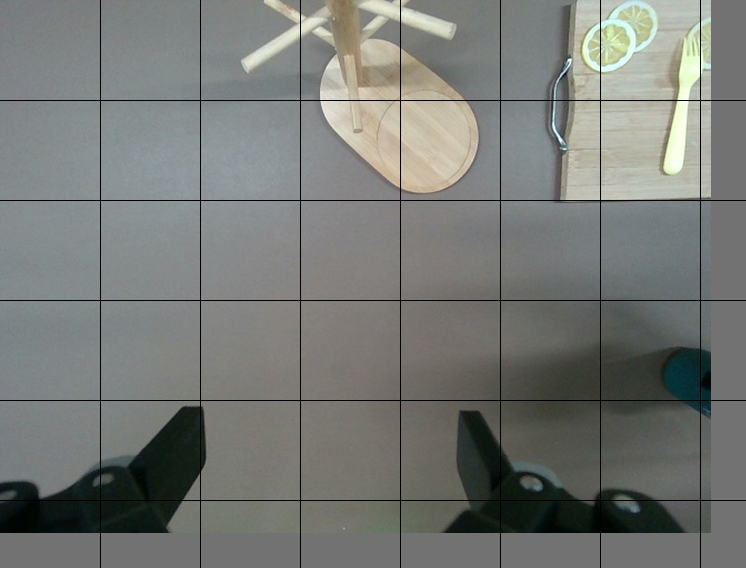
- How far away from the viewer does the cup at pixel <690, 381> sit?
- 54.1 centimeters
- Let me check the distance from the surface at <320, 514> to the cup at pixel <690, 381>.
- 54.7 centimeters
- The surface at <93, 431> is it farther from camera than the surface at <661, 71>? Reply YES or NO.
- YES
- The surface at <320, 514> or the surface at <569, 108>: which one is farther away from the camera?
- the surface at <320, 514>
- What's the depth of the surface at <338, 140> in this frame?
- 55.6 centimeters
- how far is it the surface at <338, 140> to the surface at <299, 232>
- 13.1 centimeters
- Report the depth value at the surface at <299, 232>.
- 57.9 centimeters
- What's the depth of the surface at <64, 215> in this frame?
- 57.9 centimeters
